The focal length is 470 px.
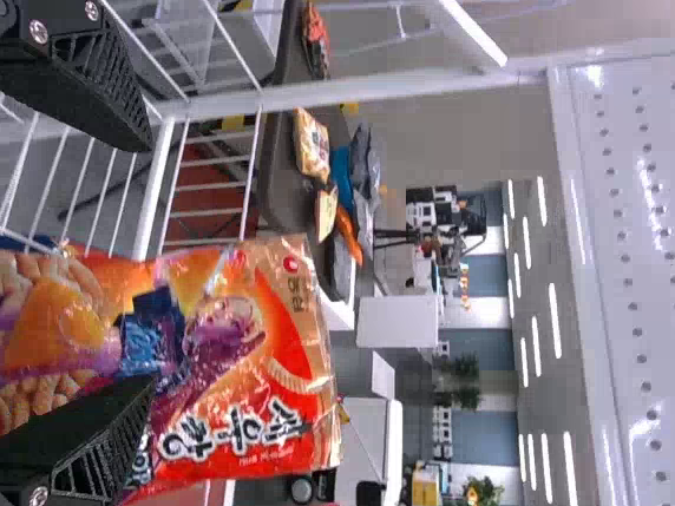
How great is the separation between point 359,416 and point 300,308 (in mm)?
2966

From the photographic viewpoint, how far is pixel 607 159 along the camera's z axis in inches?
12.66

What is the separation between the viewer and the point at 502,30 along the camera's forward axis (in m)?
1.794

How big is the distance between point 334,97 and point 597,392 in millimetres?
305

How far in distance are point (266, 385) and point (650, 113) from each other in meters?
0.323

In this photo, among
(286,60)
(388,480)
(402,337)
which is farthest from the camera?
(402,337)

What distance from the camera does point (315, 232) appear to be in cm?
137.9

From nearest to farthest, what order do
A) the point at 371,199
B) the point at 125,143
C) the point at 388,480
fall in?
the point at 125,143, the point at 371,199, the point at 388,480

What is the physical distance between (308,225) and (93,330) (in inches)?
41.81

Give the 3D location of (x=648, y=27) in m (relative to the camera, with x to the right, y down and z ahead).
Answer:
(1.093, -0.795, 1.639)

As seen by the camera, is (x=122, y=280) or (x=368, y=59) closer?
(x=122, y=280)

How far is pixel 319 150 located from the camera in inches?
53.48

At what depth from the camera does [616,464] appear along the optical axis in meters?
0.255

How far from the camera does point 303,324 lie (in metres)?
0.323

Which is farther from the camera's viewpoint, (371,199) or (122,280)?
(371,199)

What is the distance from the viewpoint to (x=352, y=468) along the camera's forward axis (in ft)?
9.817

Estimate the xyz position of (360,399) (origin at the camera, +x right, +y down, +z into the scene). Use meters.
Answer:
(0.156, 0.997, 3.140)

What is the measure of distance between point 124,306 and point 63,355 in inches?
1.67

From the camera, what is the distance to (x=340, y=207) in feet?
5.162

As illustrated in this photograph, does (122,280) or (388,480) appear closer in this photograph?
(122,280)

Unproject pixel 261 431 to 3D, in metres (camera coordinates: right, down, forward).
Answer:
(-0.047, 0.110, 0.282)

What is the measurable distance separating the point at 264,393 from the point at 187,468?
6.1 cm

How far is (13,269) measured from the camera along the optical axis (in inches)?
10.77
